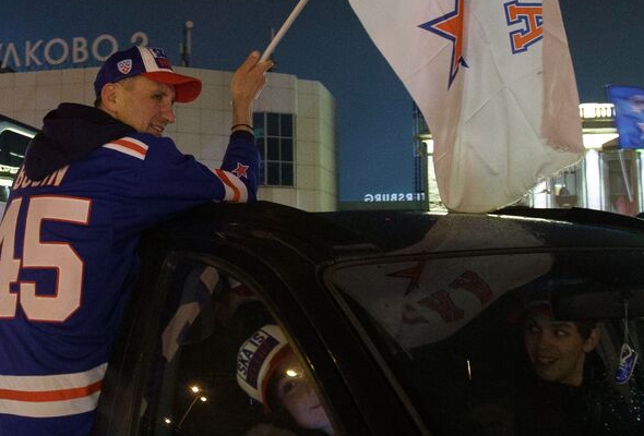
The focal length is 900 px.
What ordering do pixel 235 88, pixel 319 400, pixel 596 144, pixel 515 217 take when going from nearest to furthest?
pixel 319 400
pixel 515 217
pixel 235 88
pixel 596 144

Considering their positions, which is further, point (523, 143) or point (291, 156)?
point (291, 156)

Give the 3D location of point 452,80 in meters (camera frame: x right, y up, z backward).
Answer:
(0.49, 0.52, -3.41)

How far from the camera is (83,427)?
213cm

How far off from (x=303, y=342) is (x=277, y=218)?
0.46m

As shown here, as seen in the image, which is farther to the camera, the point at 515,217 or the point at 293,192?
the point at 293,192

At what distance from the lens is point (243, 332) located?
199 cm

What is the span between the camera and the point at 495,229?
2199 mm

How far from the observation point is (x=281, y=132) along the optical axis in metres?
40.3

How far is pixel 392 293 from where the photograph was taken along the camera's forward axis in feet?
5.91

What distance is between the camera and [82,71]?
40.1 meters

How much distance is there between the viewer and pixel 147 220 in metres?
2.23

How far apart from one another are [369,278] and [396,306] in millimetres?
79

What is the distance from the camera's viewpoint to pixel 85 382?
83.8 inches

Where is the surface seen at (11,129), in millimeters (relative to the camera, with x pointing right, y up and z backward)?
(-4727, 1354, -13573)

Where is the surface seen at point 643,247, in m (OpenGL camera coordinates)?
(0.77, -0.07, -2.20)

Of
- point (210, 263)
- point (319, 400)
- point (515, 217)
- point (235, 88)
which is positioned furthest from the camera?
point (235, 88)

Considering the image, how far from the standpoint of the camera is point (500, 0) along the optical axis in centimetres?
341

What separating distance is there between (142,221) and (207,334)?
1.20 feet

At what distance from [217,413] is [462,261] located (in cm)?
63

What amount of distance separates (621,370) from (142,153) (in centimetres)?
134

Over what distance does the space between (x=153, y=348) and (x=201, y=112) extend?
38.1 meters
